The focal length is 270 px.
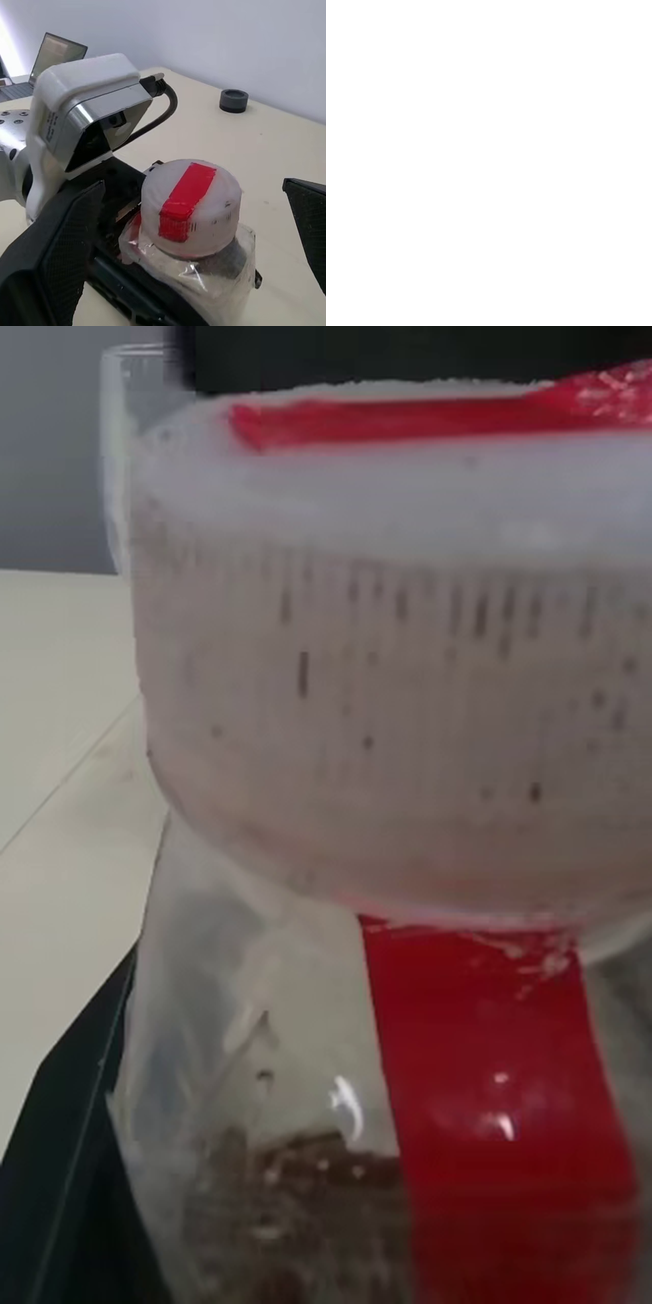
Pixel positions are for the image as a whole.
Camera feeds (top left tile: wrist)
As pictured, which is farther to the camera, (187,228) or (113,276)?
(113,276)

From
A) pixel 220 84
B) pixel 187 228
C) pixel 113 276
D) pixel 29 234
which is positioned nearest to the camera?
pixel 29 234

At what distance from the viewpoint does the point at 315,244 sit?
82 millimetres

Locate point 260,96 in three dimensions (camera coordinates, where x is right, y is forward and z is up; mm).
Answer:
(242, 661, 165)

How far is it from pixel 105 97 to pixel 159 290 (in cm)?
8.2

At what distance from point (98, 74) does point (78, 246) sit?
0.225 feet

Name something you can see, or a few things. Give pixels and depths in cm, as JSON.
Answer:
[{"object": "whitish cap", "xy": [189, 200], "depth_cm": 9.7}]

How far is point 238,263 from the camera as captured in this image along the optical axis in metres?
0.11

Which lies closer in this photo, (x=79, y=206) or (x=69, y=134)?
(x=79, y=206)

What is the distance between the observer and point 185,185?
0.343ft

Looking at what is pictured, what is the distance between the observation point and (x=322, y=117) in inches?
22.63

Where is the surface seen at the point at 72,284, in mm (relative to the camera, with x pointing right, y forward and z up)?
(-24, 71, -33)

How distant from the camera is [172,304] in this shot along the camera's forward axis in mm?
107

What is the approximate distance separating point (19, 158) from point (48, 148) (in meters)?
0.07

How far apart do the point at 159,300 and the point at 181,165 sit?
0.06 metres

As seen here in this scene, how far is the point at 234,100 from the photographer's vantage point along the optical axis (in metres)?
0.58

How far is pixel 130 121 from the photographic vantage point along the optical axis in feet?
0.42

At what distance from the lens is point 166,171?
0.12m
